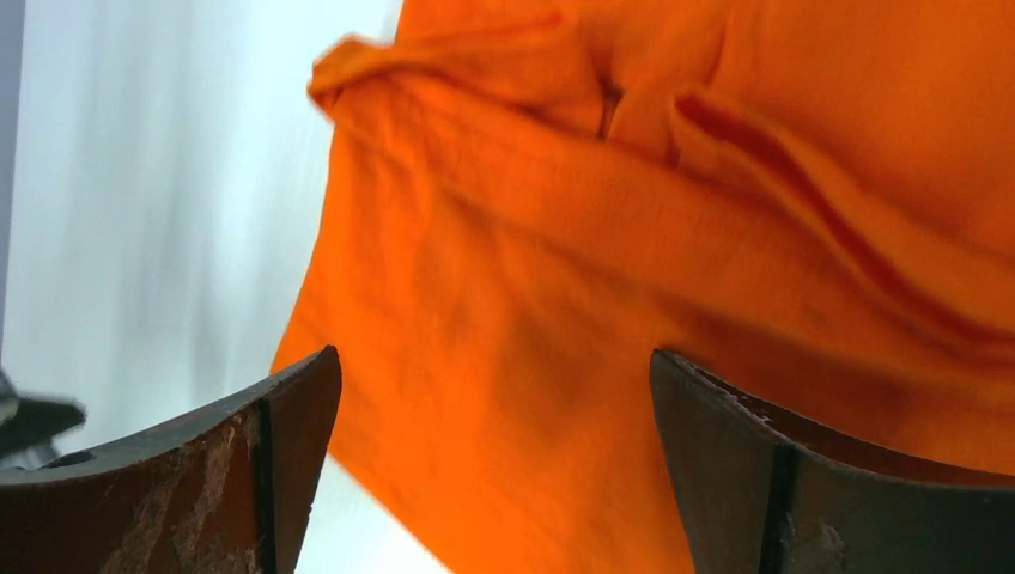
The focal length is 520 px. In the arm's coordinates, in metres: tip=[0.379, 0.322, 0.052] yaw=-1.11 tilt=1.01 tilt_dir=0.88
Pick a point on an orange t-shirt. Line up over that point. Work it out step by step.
Orange t-shirt: pixel (703, 178)
Where the gripper would land: (535, 354)
Gap right in the picture: about 0.054 m
Gap up in the picture: about 0.050 m
Picture right, in the arm's axes = (cos(yaw), sin(yaw)) = (cos(-1.11), sin(-1.11)) = (0.445, -0.896)
Picture up, in the arm's axes = (-sin(yaw), cos(yaw)) = (0.896, 0.445)
Move = gap right * picture right + gap up * picture up = 0.054 * (0.445, -0.896) + 0.050 * (0.896, 0.445) = (0.069, -0.026) m
Goal = tip + move = (0.379, 0.322) + (0.069, -0.026) = (0.448, 0.296) m
Length of the move = sqrt(0.069^2 + (-0.026)^2) = 0.074 m
Lined up to begin with (within 0.02 m)? 0.074 >= 0.02, so no
